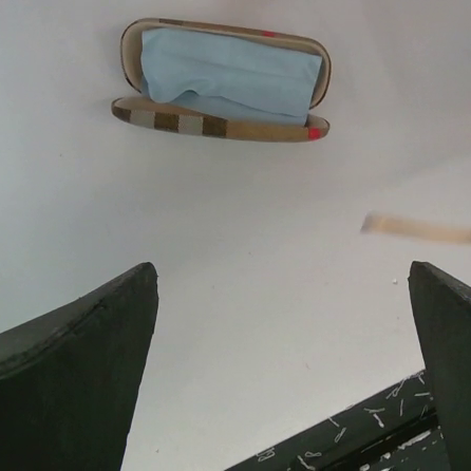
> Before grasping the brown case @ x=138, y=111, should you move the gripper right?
Nope.
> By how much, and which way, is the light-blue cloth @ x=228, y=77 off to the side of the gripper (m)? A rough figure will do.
I'd say 0.04 m left.
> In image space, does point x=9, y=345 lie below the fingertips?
Yep.
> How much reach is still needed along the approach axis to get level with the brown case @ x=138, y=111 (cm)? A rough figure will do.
The brown case @ x=138, y=111 is 17 cm ahead.
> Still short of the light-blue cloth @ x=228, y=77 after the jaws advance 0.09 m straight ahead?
Yep.
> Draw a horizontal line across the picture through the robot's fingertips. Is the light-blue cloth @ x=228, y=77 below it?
Nope.
